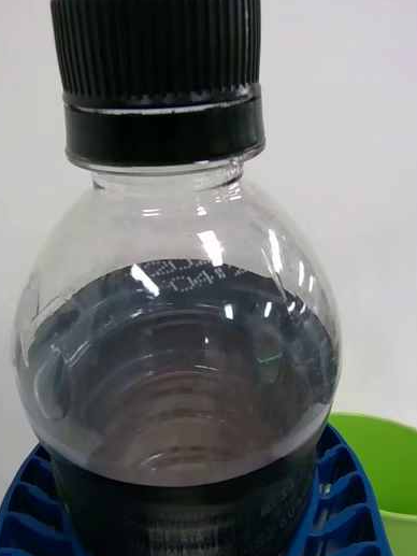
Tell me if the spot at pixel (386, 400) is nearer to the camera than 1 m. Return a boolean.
True
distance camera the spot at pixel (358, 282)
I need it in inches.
Around 20.2 in.
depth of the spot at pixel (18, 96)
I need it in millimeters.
Around 292 mm.
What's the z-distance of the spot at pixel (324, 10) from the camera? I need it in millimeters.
Around 422 mm.
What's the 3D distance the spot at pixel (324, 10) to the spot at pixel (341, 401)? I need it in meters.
Around 0.439 m.
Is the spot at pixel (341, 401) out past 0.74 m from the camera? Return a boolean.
False
